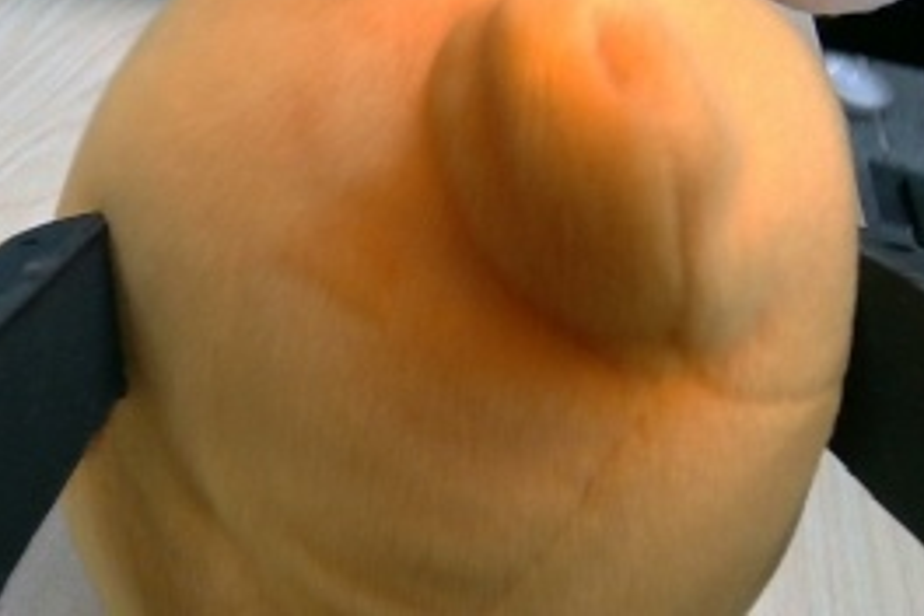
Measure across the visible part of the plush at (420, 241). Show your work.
True span ≈ 7.9 cm
Edges: (113, 241), (855, 241)
Span in pixels = 855 − 113 = 742 px
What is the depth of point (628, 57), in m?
0.066
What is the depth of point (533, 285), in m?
0.068
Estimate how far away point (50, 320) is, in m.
0.074
